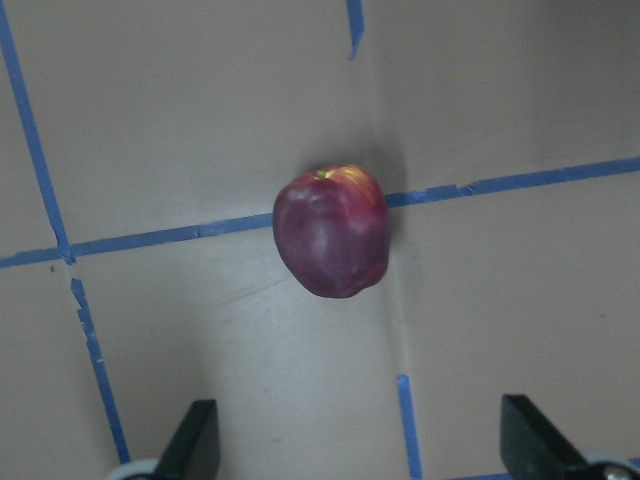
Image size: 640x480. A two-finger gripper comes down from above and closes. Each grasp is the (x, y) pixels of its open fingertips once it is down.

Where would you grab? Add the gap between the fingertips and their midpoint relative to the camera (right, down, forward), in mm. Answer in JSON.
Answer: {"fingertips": [[263, 223], [400, 239]], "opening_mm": 90, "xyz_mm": [6, -6, 305]}

